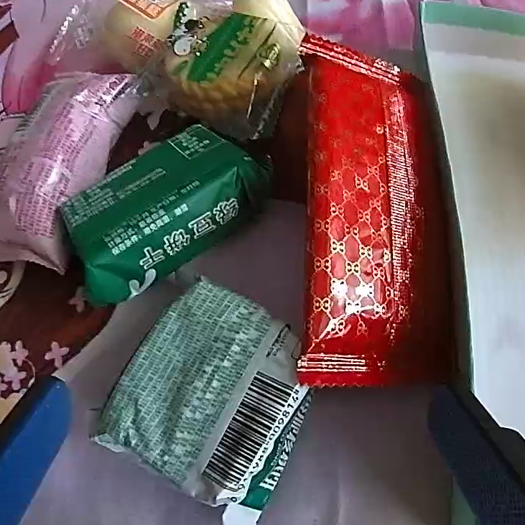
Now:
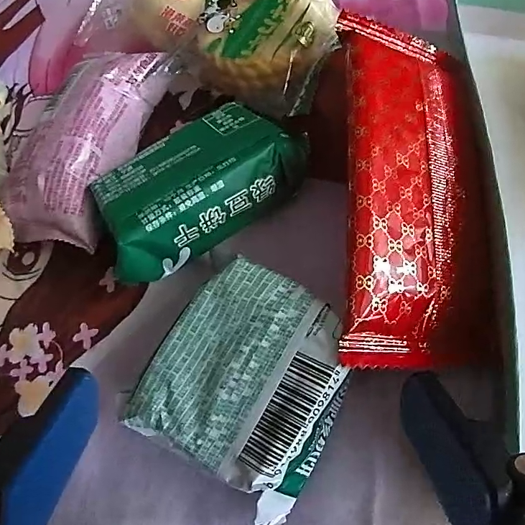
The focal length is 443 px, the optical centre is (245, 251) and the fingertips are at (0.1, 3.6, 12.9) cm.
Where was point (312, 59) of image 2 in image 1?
[276, 81]
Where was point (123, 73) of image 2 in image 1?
[92, 95]
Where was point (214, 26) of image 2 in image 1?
[181, 49]
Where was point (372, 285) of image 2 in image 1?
[329, 307]
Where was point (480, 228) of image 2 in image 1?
[440, 248]
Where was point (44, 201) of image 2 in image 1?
[16, 222]
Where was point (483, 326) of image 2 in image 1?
[446, 343]
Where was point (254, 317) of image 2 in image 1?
[216, 338]
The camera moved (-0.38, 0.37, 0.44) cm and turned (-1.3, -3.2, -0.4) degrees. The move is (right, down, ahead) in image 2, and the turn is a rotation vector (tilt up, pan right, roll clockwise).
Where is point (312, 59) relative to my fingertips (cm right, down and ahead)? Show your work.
Match in image 1: (276, 81)
Lens distortion: too large to triangulate
Depth by eye ≈ 15.6 cm
Right of the camera ≈ 2.5 cm
Down from the camera ≈ -7.3 cm
From the fingertips = (right, down, depth) − fingertips = (2.5, -7.3, 15.6) − (0.1, 3.6, 12.9) = (2.4, -10.9, 2.7) cm
Is that point where the fingertips would close? no
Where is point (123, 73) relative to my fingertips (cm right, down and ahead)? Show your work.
Match in image 1: (92, 95)
Lens distortion: too large to triangulate
Depth by eye ≈ 17.1 cm
Right of the camera ≈ -5.2 cm
Down from the camera ≈ -7.5 cm
From the fingertips = (right, down, depth) − fingertips = (-5.2, -7.5, 17.1) − (0.1, 3.6, 12.9) = (-5.3, -11.1, 4.2) cm
Is that point where the fingertips would close? no
